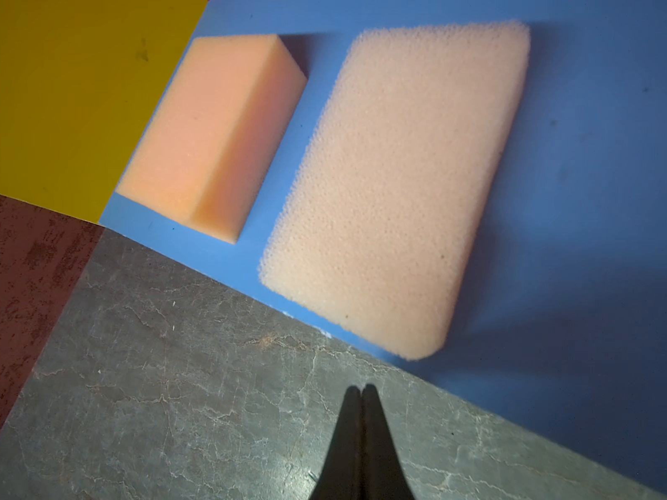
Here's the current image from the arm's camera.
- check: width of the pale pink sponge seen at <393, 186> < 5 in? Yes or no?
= Yes.
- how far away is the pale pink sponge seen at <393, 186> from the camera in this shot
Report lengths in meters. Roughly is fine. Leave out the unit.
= 0.10
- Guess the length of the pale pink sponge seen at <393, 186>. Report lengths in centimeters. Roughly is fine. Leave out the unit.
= 11
